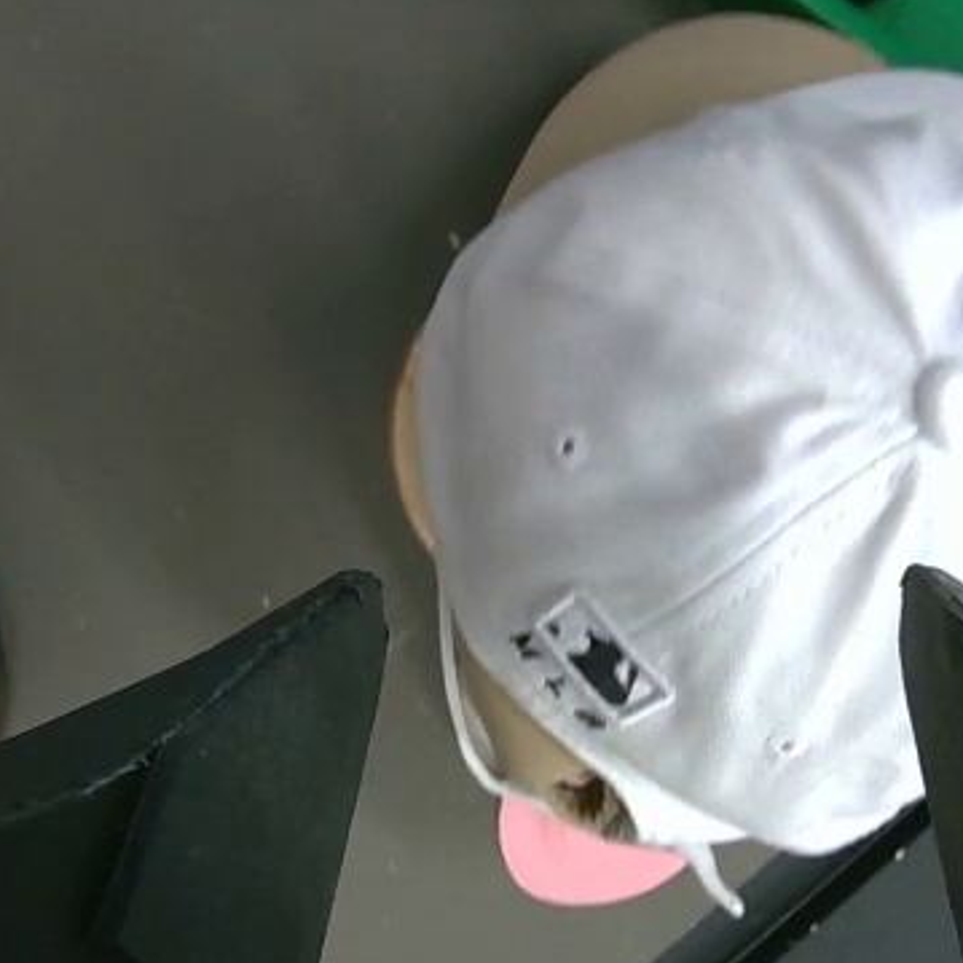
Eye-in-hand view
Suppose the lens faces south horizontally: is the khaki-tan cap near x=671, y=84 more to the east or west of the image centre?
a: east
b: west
b: west
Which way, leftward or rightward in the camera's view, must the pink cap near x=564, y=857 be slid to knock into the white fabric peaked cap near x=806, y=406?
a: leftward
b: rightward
b: rightward
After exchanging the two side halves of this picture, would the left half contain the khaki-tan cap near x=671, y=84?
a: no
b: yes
b: yes
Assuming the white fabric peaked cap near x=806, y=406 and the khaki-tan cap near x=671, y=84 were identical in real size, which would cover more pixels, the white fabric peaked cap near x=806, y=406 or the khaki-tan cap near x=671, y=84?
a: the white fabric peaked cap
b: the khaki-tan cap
a: the white fabric peaked cap
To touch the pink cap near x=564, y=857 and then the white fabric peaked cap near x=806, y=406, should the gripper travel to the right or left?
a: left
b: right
b: right
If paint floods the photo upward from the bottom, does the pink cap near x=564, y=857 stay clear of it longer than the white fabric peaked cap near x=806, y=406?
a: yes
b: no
b: no
